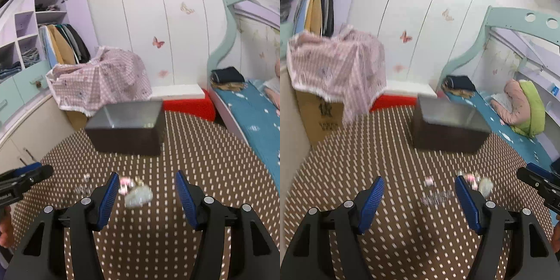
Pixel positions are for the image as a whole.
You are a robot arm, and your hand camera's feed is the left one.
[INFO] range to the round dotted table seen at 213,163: 19.7 centimetres
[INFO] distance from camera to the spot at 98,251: 12.7 centimetres
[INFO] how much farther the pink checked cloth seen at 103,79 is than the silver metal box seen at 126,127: 47.0 centimetres
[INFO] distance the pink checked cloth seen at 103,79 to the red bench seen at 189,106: 78.8 centimetres
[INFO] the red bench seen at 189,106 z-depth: 112.4 centimetres
